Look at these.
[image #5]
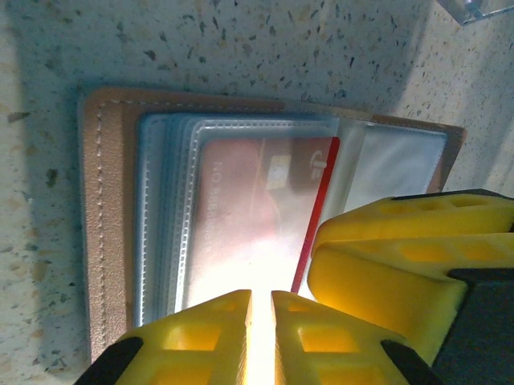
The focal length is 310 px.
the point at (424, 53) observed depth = 145 mm
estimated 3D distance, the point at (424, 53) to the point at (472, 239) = 104 mm
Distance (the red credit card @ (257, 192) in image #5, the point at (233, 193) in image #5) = 9 mm
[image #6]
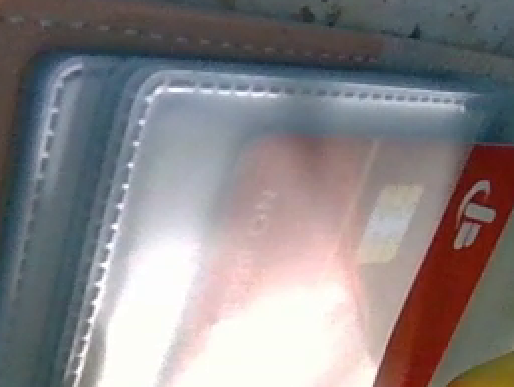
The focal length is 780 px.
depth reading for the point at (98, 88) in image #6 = 73 mm
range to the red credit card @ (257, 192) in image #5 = 92 mm
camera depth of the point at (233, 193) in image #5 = 86 mm
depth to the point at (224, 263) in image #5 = 96 mm
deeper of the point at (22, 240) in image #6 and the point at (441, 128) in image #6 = the point at (441, 128) in image #6
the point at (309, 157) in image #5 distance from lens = 100 mm
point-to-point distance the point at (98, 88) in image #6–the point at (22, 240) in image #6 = 17 mm
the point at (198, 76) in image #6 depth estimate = 79 mm
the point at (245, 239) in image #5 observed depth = 97 mm
